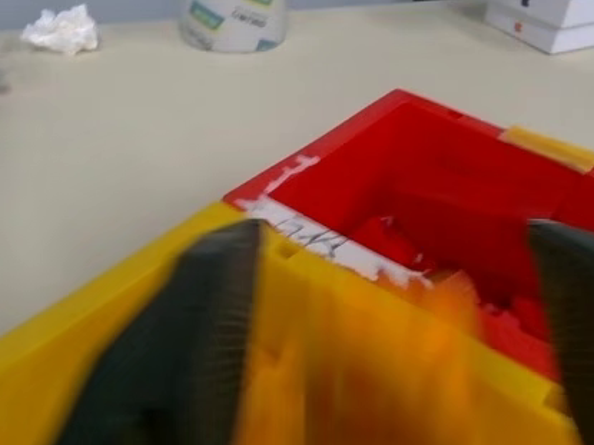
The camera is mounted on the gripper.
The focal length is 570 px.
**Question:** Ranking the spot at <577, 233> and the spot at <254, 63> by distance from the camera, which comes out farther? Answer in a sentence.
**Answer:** I'd go with the spot at <254, 63>.

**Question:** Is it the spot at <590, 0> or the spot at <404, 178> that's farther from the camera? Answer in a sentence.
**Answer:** The spot at <590, 0> is farther.

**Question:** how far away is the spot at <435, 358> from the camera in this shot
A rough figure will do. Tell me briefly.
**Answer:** 14 cm from the camera.

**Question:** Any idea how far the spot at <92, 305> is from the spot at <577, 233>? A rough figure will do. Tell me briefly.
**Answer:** About 12 cm apart.

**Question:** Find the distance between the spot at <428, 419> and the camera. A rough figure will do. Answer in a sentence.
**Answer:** It's 14 cm away.

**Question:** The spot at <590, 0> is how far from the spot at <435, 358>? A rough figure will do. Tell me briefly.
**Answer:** Around 49 cm.

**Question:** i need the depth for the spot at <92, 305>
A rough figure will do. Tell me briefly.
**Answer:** Estimated at 15 cm.

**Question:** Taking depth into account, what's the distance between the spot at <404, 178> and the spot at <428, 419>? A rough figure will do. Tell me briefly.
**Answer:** Just about 14 cm.

